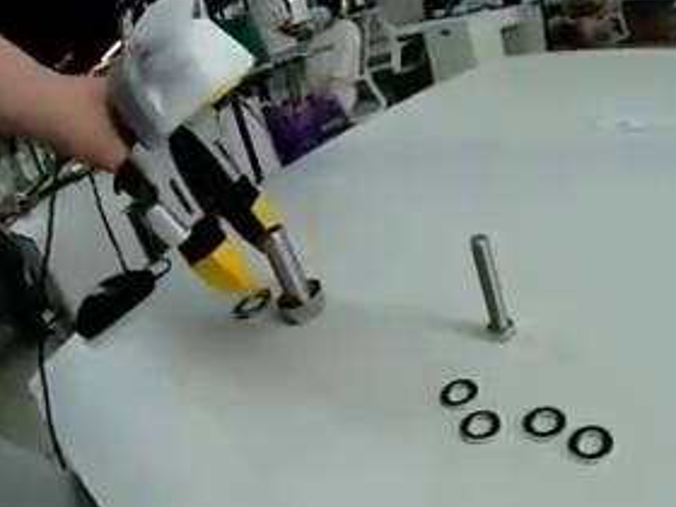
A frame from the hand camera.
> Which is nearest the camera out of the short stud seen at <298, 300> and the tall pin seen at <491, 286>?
The tall pin.
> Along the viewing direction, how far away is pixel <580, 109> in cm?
59.8 centimetres.
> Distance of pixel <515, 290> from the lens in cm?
30.1 centimetres.
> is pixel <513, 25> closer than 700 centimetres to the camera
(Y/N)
Y.
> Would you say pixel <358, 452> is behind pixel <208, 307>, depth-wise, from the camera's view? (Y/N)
N.
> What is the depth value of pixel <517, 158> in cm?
49.9 centimetres.
